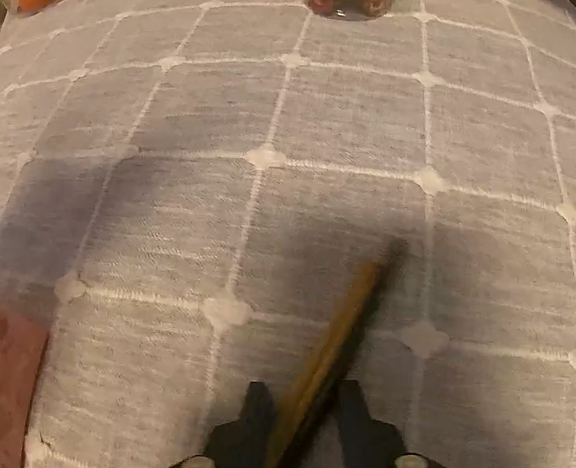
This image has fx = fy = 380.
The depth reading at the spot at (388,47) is 7.8 in.
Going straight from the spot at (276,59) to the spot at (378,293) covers 5.6 in.
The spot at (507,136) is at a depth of 6.5 in.
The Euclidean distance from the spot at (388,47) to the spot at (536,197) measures 4.7 in.
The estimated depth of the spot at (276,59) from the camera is 7.8 in.
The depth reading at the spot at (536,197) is 5.8 in.
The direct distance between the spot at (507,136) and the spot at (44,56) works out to 12.7 in.
